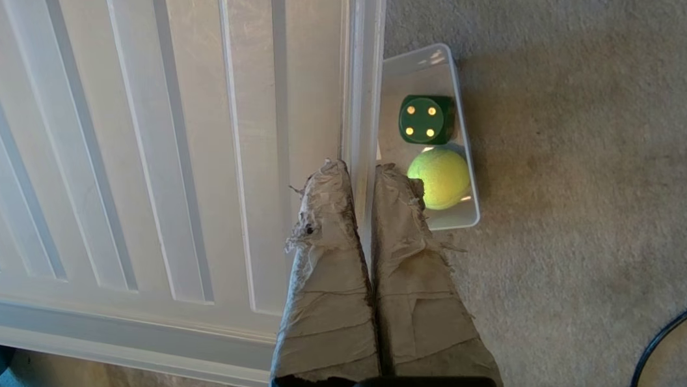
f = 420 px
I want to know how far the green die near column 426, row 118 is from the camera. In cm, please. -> approx. 44.6 centimetres
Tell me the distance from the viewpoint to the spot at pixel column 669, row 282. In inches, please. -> approx. 16.8 inches
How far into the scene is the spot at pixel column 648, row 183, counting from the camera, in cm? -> approx. 42.1 centimetres
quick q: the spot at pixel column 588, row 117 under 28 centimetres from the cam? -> nope
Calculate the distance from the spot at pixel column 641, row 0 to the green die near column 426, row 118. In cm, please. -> approx. 21.9 centimetres
